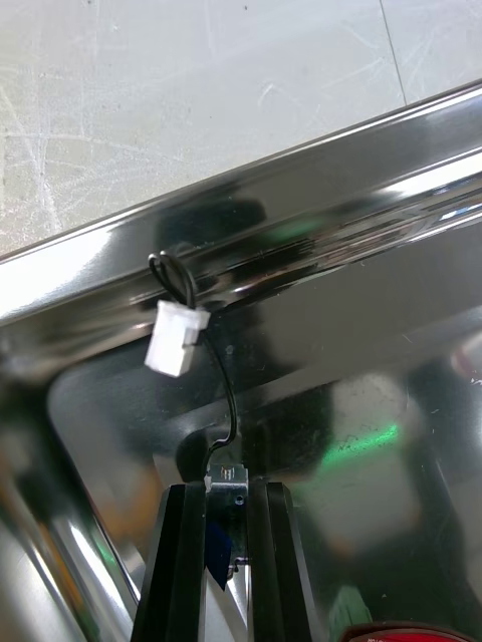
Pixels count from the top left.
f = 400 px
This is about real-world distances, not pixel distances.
Estimate the distance that separates the point at (33, 398) and the point at (287, 349). A rough figure will do.
Answer:
around 7 centimetres
Can you tell if the point at (270, 214) is closer to the camera than the point at (402, 602)? Answer yes or no.
Answer:
yes
what's the real distance the point at (402, 602) to the point at (163, 598)
A rough figure will do.
Answer:
around 10 centimetres
Measure how much further back the point at (313, 430) is relative to the point at (163, 598). A rough figure will do.
Answer:
around 4 centimetres
